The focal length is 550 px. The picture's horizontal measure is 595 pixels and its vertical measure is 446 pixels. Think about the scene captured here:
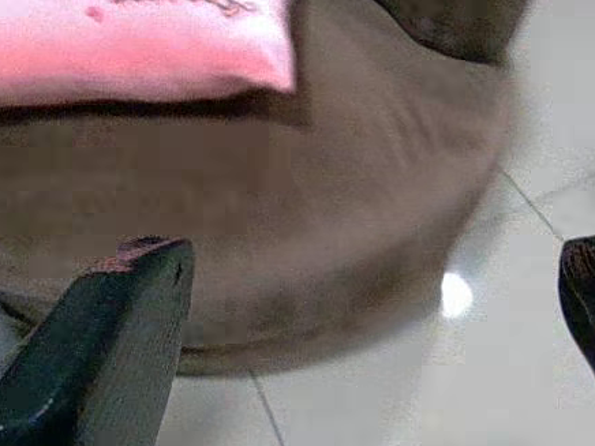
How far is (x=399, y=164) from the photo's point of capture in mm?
543

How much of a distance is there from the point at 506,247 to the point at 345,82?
45.3cm

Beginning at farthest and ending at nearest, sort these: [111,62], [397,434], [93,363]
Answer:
[397,434] → [111,62] → [93,363]

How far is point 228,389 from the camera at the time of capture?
0.827 m

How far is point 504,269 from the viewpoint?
2.847ft

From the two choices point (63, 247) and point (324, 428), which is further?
point (324, 428)

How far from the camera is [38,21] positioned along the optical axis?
490mm

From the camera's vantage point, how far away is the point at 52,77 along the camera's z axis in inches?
19.33

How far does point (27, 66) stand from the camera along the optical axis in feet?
1.608

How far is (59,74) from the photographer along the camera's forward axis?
1.605ft

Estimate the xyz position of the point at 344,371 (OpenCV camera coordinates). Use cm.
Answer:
(6.9, 21.9, 82.2)

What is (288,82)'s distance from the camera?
503mm

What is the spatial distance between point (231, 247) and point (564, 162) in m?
0.721

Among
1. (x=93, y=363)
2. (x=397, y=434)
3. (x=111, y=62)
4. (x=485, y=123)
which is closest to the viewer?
(x=93, y=363)

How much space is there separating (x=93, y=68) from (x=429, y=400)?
606mm

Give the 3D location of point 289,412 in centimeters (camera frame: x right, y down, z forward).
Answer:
(-1.1, 26.9, 79.9)

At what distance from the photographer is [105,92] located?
19.47 inches

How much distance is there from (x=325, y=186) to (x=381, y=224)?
6.4cm

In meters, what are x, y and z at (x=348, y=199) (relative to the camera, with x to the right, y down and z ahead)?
(0.048, -0.022, 0.522)

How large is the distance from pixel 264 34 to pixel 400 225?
0.216m

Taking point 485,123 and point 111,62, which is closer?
point 111,62

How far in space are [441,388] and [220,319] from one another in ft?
1.354

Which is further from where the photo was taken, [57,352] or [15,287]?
[15,287]
